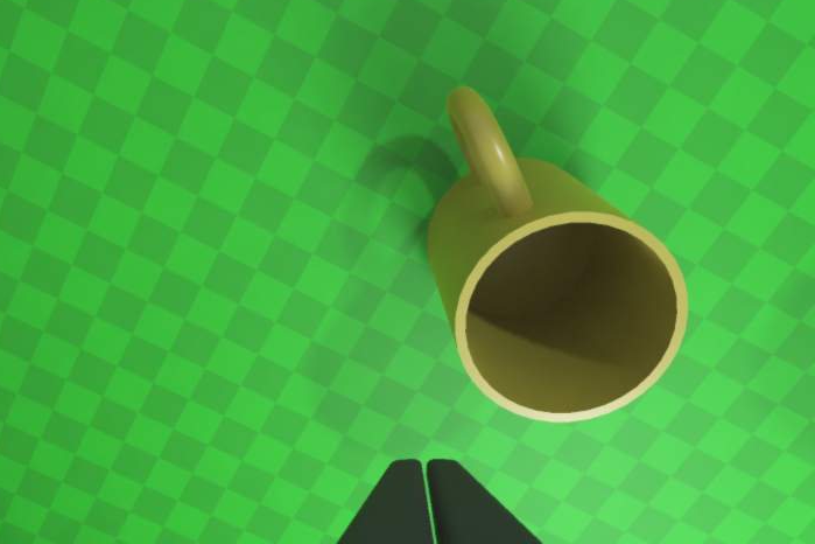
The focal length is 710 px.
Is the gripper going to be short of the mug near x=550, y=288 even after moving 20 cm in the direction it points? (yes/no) No.
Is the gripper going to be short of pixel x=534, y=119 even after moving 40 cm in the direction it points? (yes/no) No.
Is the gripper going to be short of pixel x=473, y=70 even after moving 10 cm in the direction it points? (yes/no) Yes.
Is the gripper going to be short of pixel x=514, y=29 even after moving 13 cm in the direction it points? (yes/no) Yes.
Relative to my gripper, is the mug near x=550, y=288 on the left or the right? right
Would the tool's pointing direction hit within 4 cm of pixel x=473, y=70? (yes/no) No.
